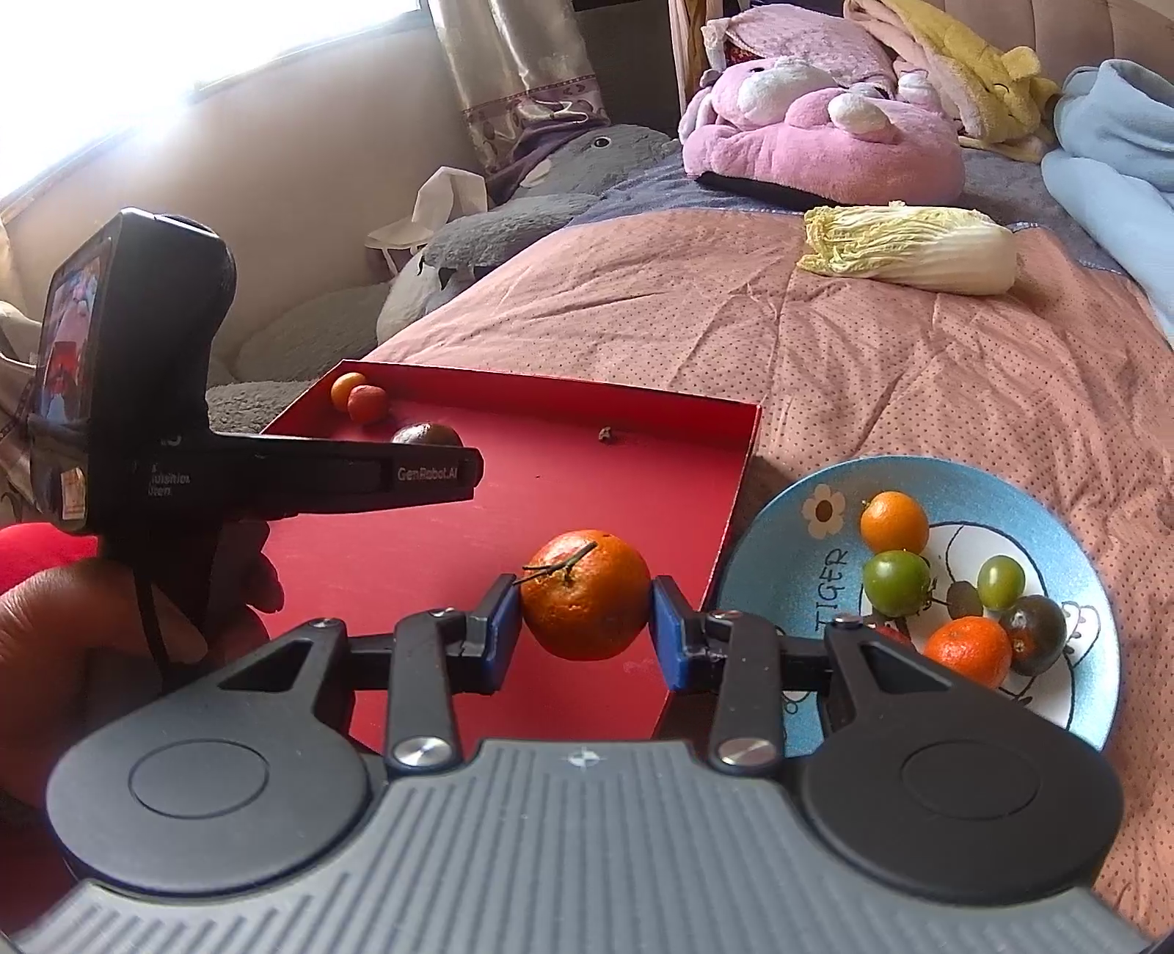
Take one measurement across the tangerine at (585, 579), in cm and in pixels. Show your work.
True span ≈ 3.3 cm
Edges: (585, 529), (585, 660)
Span in pixels = 660 − 529 = 131 px
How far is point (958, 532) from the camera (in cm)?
24.7
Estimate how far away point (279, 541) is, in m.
0.33
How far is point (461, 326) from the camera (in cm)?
48.7
